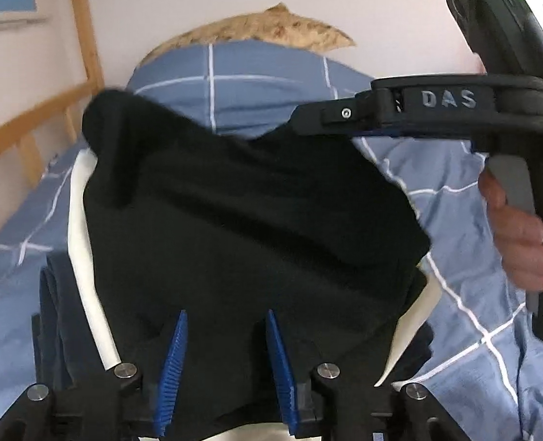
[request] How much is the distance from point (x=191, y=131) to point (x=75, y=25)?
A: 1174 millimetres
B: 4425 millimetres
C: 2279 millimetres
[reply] A
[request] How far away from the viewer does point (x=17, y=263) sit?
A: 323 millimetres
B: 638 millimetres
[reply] A
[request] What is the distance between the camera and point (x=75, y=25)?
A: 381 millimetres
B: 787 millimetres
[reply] B
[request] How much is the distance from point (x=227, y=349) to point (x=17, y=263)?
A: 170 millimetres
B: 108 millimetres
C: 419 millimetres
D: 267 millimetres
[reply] C
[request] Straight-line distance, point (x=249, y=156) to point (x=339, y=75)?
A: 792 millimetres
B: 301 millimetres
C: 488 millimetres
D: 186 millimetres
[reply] A
